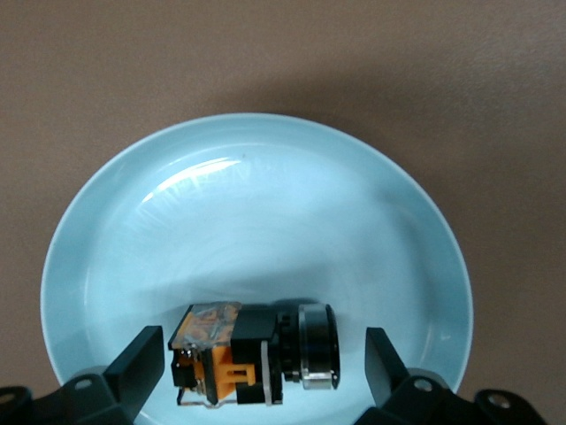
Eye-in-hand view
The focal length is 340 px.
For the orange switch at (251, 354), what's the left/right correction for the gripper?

Left by 0.3 centimetres

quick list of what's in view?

A plate on a brown surface, a small electrical-looking part with a round metal-ringed end, and two black gripper fingers.

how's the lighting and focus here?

Dim and a bit soft, with glare at upper left of the plate

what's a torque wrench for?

It tightens a bolt or nut to a set torque.

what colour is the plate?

Light blue

